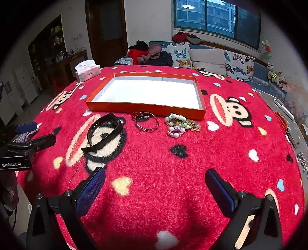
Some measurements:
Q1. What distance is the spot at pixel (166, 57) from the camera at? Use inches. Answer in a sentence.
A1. From the lens, the spot at pixel (166, 57) is about 53.0 in away.

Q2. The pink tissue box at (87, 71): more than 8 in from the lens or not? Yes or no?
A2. yes

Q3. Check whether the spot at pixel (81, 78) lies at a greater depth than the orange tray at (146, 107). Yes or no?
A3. yes

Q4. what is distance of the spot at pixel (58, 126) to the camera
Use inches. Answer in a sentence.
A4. Seen from the camera, the spot at pixel (58, 126) lies at a depth of 10.2 in.

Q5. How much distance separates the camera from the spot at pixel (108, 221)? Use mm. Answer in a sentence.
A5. The range from the camera to the spot at pixel (108, 221) is 122 mm.

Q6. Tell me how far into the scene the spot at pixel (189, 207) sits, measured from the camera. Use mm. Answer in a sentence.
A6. Along the camera's viewing axis, the spot at pixel (189, 207) is 136 mm out.

